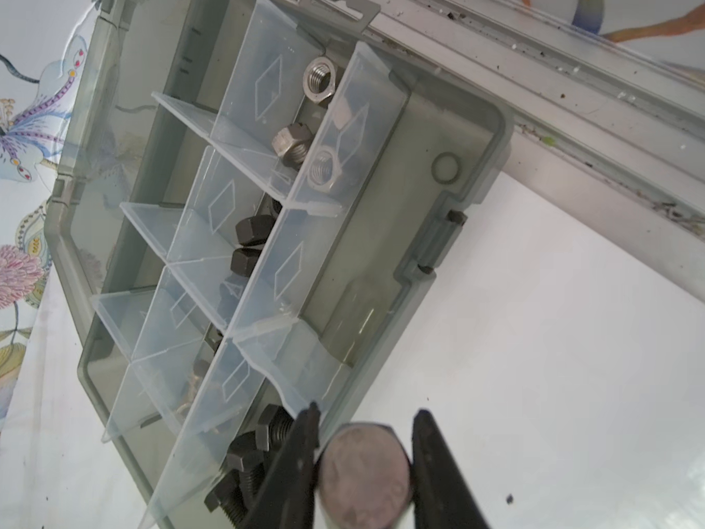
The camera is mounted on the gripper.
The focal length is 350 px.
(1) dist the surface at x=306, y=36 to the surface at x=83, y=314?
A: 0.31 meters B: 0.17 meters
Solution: A
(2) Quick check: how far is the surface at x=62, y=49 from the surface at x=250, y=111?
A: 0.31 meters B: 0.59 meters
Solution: A
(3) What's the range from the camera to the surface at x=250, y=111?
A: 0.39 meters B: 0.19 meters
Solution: B
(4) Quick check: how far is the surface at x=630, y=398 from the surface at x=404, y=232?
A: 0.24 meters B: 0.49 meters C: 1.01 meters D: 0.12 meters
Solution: D
